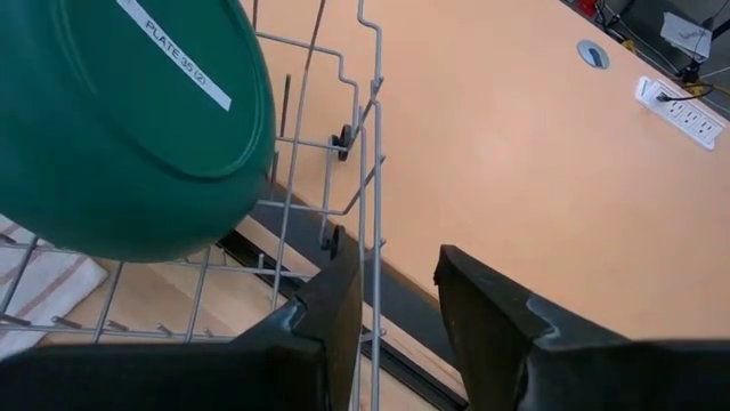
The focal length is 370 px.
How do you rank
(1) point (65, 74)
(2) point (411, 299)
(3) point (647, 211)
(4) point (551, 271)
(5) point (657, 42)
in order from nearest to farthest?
(1) point (65, 74), (2) point (411, 299), (4) point (551, 271), (3) point (647, 211), (5) point (657, 42)

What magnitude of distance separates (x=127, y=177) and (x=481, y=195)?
42.6cm

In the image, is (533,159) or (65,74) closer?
(65,74)

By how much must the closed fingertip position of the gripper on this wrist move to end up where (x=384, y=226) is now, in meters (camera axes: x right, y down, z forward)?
(0.013, 0.009, 0.324)

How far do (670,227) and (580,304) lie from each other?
24.9cm

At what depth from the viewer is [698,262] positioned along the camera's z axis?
56.2cm

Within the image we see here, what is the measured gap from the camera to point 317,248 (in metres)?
0.394

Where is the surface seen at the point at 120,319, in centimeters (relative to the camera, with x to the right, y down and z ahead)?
(-21.4, 10.1, 32.0)

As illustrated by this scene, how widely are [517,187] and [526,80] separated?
221 mm

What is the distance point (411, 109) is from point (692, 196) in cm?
52.0

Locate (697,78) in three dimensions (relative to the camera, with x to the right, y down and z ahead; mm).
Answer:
(1770, -663, 1949)

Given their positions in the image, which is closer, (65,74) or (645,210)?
(65,74)

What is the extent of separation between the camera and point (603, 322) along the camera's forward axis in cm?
46.6

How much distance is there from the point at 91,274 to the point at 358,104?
1.135 ft

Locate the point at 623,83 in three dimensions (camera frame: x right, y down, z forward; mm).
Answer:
(498, -229, 706)

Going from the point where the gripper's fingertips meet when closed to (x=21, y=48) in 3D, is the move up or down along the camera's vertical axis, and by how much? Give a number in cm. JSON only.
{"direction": "up", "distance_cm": 7.1}

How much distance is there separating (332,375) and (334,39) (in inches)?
21.18

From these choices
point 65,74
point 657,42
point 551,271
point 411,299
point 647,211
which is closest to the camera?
point 65,74

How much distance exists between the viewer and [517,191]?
0.515 meters

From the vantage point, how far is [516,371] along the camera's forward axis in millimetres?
62

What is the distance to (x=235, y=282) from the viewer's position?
359 mm

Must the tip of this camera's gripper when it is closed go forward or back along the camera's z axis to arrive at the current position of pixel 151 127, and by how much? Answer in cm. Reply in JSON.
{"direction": "forward", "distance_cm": 4.7}

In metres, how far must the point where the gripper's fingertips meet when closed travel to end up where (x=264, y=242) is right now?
0.290

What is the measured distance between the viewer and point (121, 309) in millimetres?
323

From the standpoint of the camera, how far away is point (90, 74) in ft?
0.446

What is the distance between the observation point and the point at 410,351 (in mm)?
377

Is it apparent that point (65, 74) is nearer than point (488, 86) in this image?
Yes
